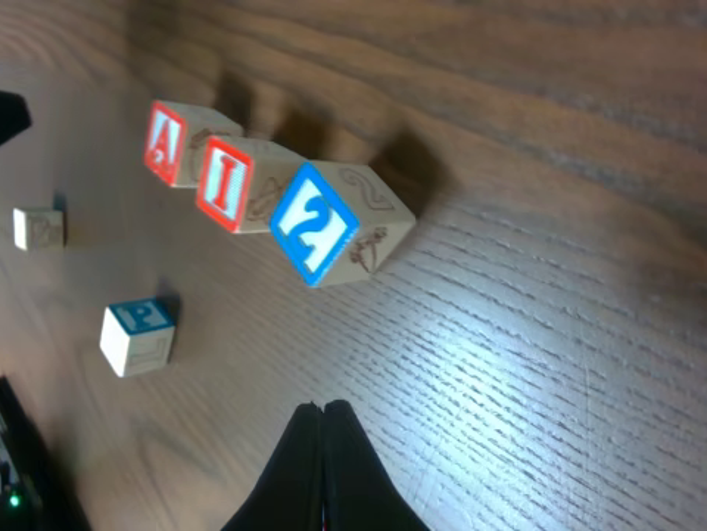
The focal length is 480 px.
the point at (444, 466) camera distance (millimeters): 162
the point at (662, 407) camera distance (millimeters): 120
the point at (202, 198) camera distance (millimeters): 185
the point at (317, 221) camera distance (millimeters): 146
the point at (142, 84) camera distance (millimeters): 266
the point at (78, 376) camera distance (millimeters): 381
